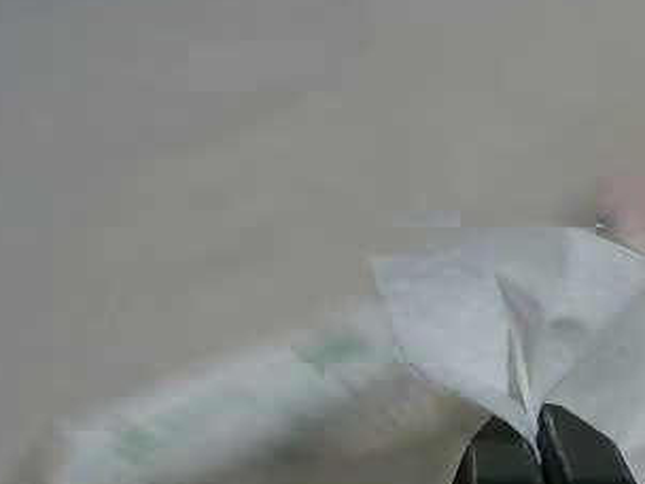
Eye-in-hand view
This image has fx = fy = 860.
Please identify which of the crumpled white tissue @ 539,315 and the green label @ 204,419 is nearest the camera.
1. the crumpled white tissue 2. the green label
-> 1
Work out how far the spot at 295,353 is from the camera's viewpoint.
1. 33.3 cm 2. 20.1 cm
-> 1
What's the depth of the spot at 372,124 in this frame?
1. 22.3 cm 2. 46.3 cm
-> 2
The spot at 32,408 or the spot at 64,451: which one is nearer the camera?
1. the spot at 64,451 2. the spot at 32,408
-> 1
